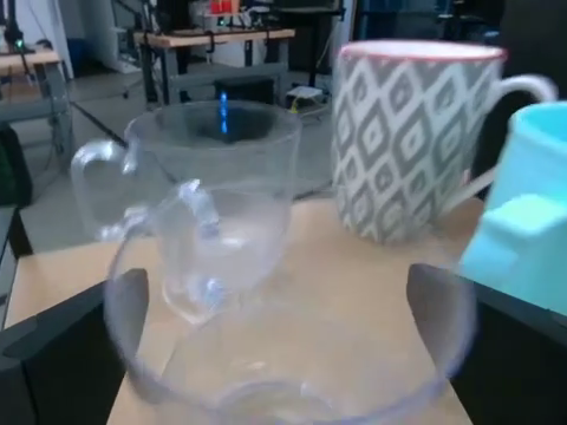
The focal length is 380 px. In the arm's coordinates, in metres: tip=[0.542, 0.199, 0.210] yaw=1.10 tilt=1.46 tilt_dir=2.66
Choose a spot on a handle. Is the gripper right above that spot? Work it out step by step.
Handle: at (538, 84)
Where the gripper would land: (262, 413)
Gap right in the picture ≈ 0.125 m
Gap up in the picture ≈ 0.094 m
Picture right, in the arm's axes = (cos(yaw), sin(yaw)) = (cos(1.10), sin(1.10)) = (0.454, 0.891)
Picture up, in the arm's axes = (-sin(yaw), cos(yaw)) = (-0.891, 0.454)
Move = gap right × picture right + gap up × picture up = 0.125 × (0.454, 0.891) + 0.094 × (-0.891, 0.454) = (-0.027, 0.154) m
New position = tip + move = (0.542, 0.199) + (-0.027, 0.154) = (0.515, 0.353) m
Distance to move = √((-0.027)² + 0.154²) = 0.156 m
Lined up (within 0.02 m)? 0.156 ≥ 0.02, so no
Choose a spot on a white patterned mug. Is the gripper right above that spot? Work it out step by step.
White patterned mug: at (419, 89)
Where the gripper would land: (262, 413)
Gap right in the picture ≈ 0.070 m
Gap up in the picture ≈ 0.093 m
Picture right, in the arm's axes = (cos(yaw), sin(yaw)) = (cos(1.10), sin(1.10)) = (0.454, 0.891)
Picture up, in the arm's axes = (-sin(yaw), cos(yaw)) = (-0.891, 0.454)
Move = gap right × picture right + gap up × picture up = 0.070 × (0.454, 0.891) + 0.093 × (-0.891, 0.454) = (-0.051, 0.105) m
New position = tip + move = (0.542, 0.199) + (-0.051, 0.105) = (0.491, 0.304) m
Distance to move = √((-0.051)² + 0.105²) = 0.117 m
Lined up (within 0.02 m)? 0.117 ≥ 0.02, so no
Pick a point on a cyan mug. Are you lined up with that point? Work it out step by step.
Cyan mug: at (540, 249)
Where the gripper would land: (262, 413)
Gap right in the picture ≈ 0.069 m
Gap up in the picture ≈ -0.002 m
Picture right, in the arm's axes = (cos(yaw), sin(yaw)) = (cos(1.10), sin(1.10)) = (0.454, 0.891)
Picture up, in the arm's axes = (-sin(yaw), cos(yaw)) = (-0.891, 0.454)
Move = gap right × picture right + gap up × picture up = 0.069 × (0.454, 0.891) + (-0.002) × (-0.891, 0.454) = (0.033, 0.061) m
New position = tip + move = (0.542, 0.199) + (0.033, 0.061) = (0.575, 0.260) m
Distance to move = √(0.033² + 0.061²) = 0.069 m
Lined up (within 0.02 m)? 0.069 ≥ 0.02, so no
